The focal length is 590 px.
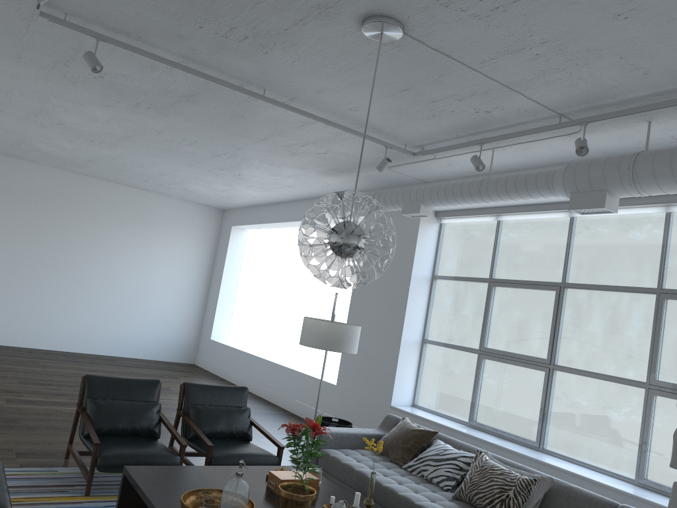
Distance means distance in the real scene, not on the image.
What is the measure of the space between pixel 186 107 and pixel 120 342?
6905mm

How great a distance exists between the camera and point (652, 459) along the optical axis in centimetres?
1753

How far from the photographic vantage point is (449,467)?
172 inches

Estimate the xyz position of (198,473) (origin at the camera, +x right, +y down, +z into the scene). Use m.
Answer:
(-0.88, 1.37, 3.68)

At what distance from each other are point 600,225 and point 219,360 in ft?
43.6

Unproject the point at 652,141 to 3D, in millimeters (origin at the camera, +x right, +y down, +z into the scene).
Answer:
(2400, -861, 4477)

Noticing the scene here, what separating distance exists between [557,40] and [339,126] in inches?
90.1

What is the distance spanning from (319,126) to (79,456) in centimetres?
344

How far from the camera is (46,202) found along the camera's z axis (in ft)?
34.4

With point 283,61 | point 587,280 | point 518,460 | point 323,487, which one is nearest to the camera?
point 323,487

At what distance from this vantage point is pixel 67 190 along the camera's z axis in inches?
419

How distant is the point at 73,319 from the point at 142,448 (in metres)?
7.30

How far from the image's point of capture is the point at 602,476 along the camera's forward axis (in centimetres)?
475

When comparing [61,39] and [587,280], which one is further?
[587,280]

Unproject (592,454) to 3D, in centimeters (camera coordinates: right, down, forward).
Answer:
(727, 573, 1681)

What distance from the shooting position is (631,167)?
4016 mm

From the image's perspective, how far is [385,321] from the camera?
23.4ft

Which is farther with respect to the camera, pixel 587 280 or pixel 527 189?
pixel 587 280

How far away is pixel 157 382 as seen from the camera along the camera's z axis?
5.10 meters

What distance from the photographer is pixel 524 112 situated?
14.2ft

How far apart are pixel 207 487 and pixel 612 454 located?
16.9 metres

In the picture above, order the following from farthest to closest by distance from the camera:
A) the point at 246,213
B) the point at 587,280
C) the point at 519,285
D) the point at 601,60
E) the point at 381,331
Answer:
the point at 587,280 → the point at 246,213 → the point at 381,331 → the point at 519,285 → the point at 601,60
